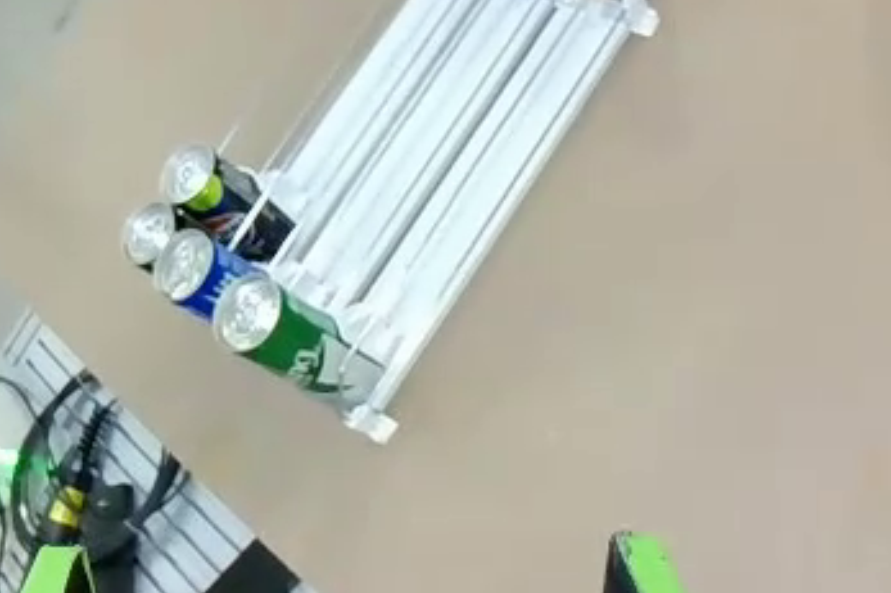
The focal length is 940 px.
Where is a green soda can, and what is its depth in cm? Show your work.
Position in the image: (263, 322)
Opposite edges: (278, 371), (317, 311)
Size in pixels = sqrt((317 - 278)**2 + (371 - 311)**2) = 72 px
Physical size ~ 4.6 cm
Distance = focal length * physical size / size in pixels = 940 * 4.6 / 72 = 60.1 cm
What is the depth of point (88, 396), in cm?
104.1
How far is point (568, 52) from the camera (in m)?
0.698
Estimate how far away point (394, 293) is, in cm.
69.3
